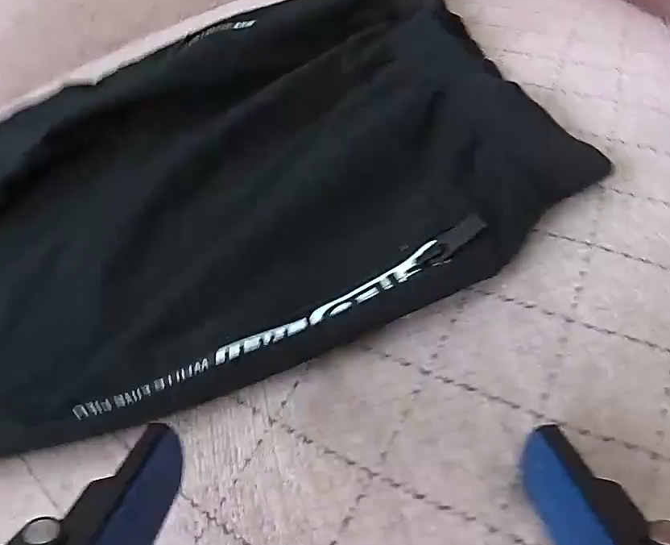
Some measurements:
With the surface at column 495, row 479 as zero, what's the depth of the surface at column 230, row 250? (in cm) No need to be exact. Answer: 6 centimeters.
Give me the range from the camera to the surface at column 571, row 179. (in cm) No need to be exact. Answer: 17 centimeters.
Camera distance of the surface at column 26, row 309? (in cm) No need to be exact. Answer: 18 centimeters.
